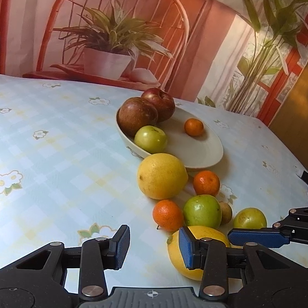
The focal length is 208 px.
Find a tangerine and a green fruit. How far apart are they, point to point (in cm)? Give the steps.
Tangerine: at (193, 127), depth ≈ 35.2 cm
Green fruit: at (150, 138), depth ≈ 26.5 cm
Difference across the image ≈ 8.5 cm
Depth difference = 35.2 − 26.5 = 8.7 cm
Total distance = √(difference across the image² + depth difference²) = √(8.5² + 8.7²) = 12.2 cm
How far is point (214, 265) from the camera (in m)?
0.075
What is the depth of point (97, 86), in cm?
41.7
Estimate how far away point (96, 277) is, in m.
0.067
